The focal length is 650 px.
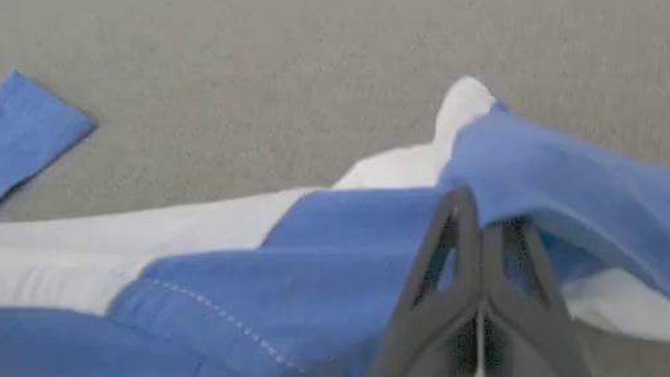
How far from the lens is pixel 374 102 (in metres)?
0.36

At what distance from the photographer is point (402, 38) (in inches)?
15.56

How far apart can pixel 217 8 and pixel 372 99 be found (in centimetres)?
17.6

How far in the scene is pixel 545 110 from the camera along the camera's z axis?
1.053ft

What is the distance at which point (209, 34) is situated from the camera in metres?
0.46

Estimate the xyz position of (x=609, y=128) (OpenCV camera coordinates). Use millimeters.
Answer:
(134, -28, 299)

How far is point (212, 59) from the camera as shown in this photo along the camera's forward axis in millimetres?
440

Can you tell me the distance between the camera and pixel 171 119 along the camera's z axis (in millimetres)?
409

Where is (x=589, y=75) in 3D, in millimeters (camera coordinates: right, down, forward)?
(136, -60, 328)

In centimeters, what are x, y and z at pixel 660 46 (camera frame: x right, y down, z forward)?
(17.9, -7.8, 32.6)

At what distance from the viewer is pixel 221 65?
0.43 metres

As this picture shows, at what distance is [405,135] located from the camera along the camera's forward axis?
0.34 metres

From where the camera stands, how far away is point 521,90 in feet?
1.10
